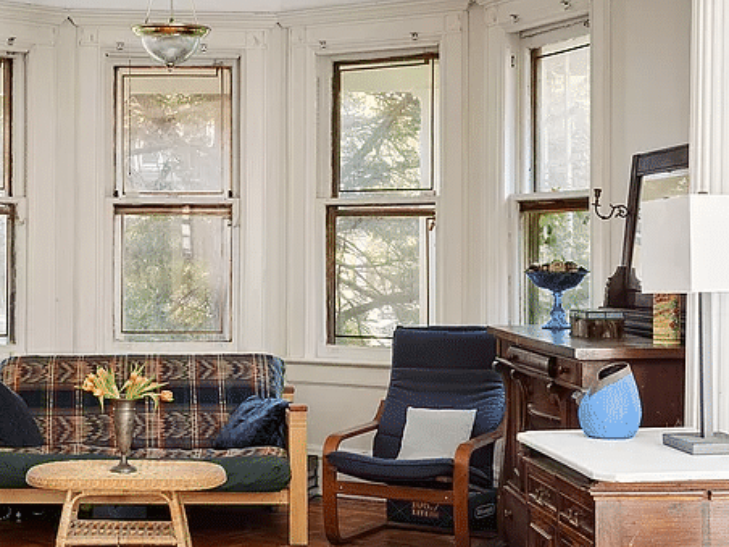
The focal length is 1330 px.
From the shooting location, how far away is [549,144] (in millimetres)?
6934

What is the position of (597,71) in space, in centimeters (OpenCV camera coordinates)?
(104, -92, 630)

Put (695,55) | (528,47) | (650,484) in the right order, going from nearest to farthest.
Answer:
(650,484) → (695,55) → (528,47)

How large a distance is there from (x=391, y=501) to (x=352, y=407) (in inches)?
34.8

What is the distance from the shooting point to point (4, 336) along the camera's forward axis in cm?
740

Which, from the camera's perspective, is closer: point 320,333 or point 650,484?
point 650,484

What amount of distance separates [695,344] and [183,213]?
4310mm

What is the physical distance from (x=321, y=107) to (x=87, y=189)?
1.43 m

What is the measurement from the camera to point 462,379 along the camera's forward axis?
669 cm

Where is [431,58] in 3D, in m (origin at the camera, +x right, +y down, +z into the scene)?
(0.36, -1.19, 7.53)

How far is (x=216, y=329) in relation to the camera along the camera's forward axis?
7.76 metres

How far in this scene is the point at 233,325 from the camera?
7.74 m

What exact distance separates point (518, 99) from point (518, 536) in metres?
2.37

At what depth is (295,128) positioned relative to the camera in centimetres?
768

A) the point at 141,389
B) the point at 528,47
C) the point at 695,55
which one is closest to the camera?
the point at 695,55

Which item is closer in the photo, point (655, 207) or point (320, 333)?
point (655, 207)

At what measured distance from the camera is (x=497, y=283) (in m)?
7.15

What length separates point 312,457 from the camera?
24.9ft

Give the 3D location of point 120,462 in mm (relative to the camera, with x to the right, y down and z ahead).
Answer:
(-1032, 801, 5537)

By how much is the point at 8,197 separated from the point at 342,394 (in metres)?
2.21

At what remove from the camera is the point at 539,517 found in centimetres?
376

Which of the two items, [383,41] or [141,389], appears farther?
[383,41]

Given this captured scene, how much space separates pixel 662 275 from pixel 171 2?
4.63 metres
